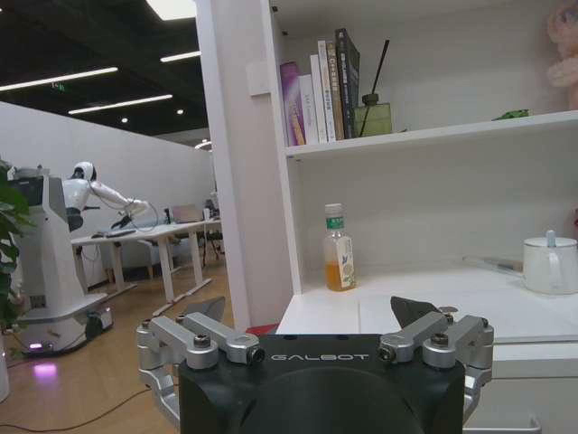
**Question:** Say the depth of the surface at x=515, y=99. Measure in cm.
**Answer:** 93.7 cm from the camera.

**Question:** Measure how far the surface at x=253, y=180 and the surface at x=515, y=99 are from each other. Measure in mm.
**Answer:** It's about 753 mm.

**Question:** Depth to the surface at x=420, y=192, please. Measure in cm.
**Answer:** Roughly 100.0 cm.

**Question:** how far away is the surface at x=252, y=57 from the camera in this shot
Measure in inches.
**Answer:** I'd say 41.1 in.

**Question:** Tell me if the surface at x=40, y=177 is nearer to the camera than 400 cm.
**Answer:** Yes.

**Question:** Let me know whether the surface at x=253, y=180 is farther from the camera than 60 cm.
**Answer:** Yes.

